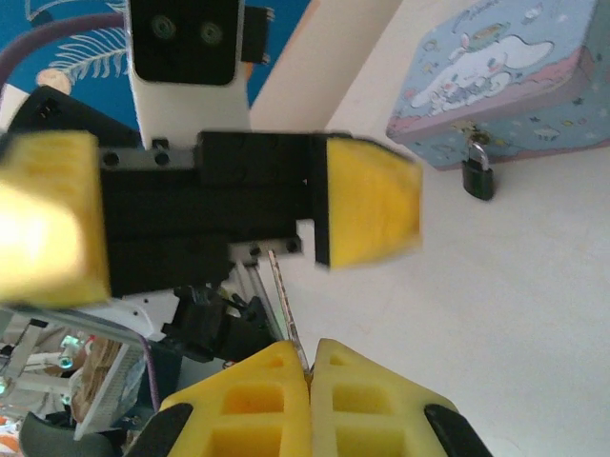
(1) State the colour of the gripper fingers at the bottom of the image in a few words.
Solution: Yellow
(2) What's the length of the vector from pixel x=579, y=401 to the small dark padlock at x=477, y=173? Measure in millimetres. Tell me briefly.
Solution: My estimate is 180 mm.
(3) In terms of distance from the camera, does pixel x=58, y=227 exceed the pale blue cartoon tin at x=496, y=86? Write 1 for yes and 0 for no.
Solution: 0
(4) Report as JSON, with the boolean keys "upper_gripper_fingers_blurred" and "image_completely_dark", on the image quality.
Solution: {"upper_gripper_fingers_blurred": true, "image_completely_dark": false}
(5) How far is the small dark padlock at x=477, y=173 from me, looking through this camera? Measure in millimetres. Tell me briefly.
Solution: Estimated at 318 mm.
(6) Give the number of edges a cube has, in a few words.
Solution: Twelve edges
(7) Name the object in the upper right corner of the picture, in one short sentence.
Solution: It is a box decorated with a white cartoon character.
